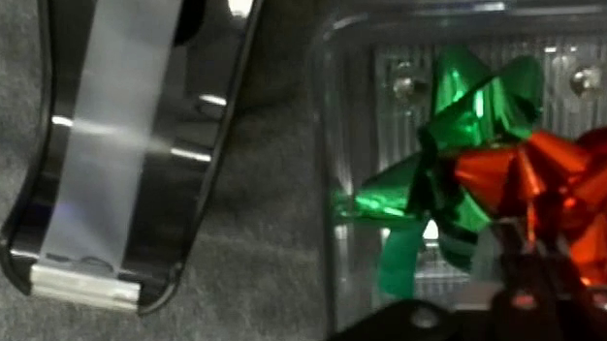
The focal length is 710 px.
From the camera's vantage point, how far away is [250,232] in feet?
0.80

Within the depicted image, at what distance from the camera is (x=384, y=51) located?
0.22m

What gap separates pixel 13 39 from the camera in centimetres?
23.3

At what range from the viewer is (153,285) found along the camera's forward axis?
0.18 meters

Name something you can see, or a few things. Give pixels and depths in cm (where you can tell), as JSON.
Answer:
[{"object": "small clear bin", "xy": [575, 11]}, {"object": "green bow", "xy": [483, 105], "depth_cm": 17.1}]

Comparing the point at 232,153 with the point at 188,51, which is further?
the point at 232,153

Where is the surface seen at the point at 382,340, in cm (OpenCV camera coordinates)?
(1.3, 2.7, 11.1)

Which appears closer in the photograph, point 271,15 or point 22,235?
point 22,235

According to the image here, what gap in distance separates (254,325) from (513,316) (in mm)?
148

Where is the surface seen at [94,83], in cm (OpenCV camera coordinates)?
(-5.0, -2.1, 18.4)

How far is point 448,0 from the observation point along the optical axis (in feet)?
0.72

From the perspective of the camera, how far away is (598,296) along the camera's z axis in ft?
0.40

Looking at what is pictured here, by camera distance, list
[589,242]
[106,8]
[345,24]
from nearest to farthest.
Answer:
[589,242] → [106,8] → [345,24]

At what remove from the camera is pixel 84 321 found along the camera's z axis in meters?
0.26

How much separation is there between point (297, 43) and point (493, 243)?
0.327ft

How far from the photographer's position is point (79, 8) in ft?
0.60

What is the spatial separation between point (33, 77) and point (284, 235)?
9.2 cm

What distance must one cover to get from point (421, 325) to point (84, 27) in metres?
0.12
